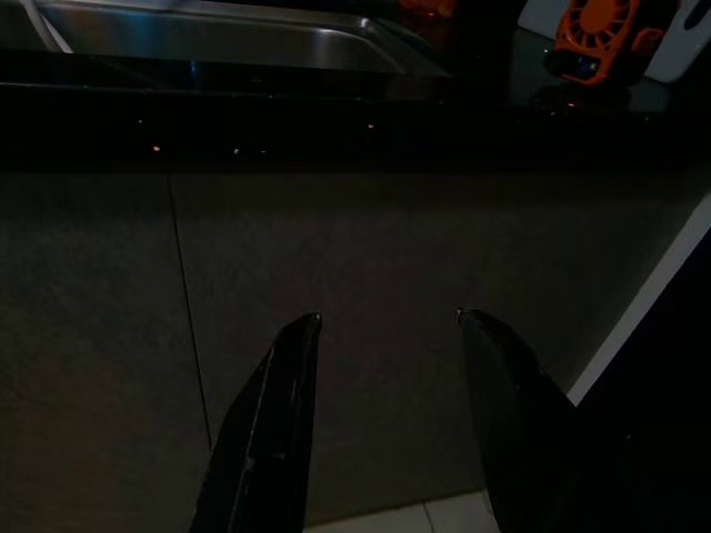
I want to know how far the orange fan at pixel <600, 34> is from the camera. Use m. Somewhere near 0.38 m.
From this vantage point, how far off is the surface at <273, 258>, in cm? It's roughly 40 cm from the lens.
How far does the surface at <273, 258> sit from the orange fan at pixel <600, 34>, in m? Around 0.35 m, point to point.
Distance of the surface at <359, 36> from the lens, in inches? Estimated at 25 in.
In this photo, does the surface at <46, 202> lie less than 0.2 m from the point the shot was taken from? No.
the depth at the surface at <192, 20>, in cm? The surface at <192, 20> sits about 63 cm away.
